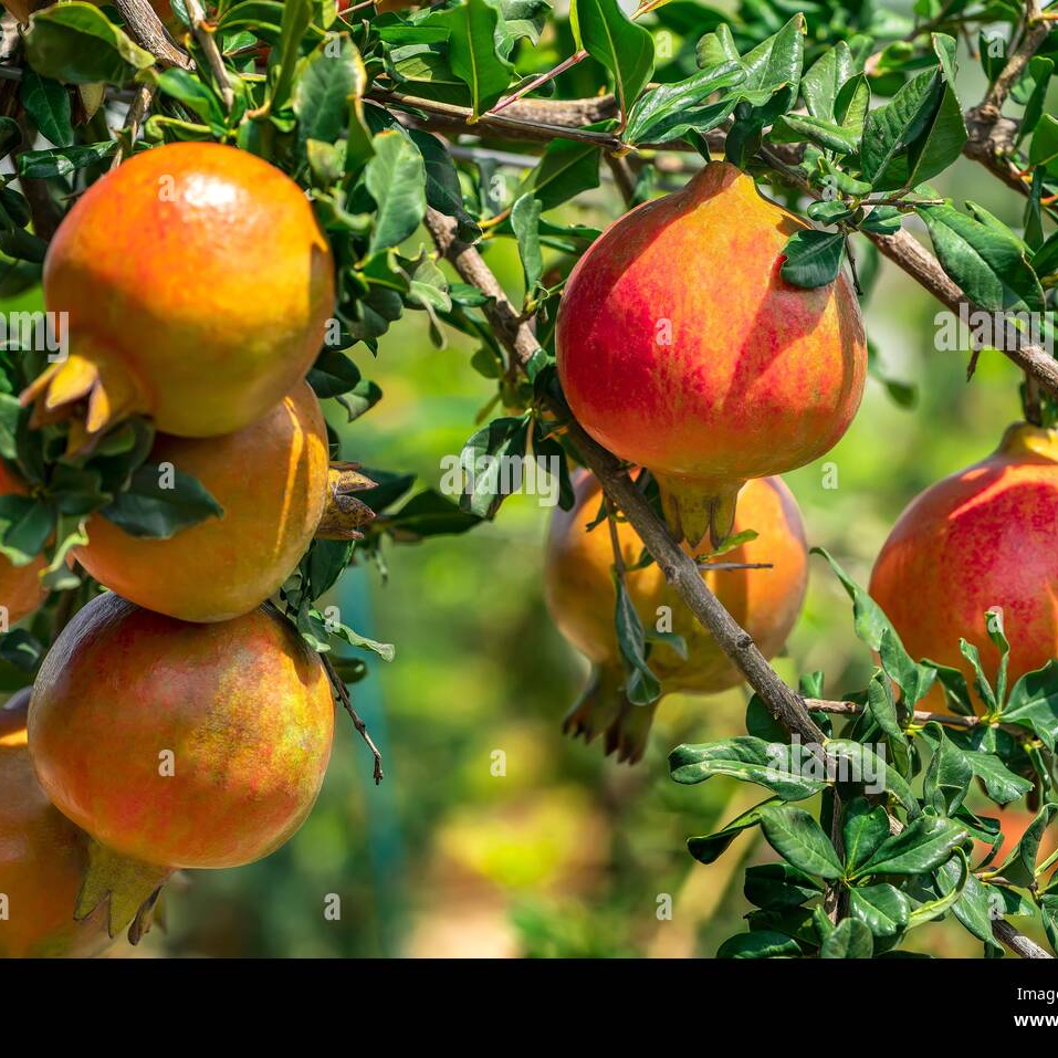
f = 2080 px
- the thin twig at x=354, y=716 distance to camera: 23 inches
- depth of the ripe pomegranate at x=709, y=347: 22 inches
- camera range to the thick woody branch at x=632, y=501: 24 inches
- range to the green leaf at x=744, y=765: 22 inches
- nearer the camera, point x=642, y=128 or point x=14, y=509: point x=14, y=509
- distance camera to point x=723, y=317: 22 inches
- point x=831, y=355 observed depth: 22 inches
